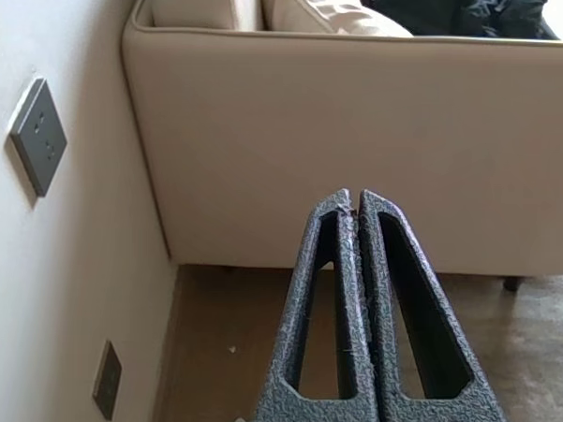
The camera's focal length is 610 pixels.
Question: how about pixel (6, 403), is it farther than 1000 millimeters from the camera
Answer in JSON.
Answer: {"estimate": false}

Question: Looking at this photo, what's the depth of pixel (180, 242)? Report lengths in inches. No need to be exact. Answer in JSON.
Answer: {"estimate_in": 47}

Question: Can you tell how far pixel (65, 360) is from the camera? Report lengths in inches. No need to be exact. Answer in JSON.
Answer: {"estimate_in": 27}

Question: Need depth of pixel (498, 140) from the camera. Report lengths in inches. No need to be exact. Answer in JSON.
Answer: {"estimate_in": 38}

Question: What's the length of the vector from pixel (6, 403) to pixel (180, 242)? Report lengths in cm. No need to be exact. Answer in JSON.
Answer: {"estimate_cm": 65}

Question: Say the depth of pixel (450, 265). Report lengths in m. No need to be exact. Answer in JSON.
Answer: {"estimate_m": 1.21}

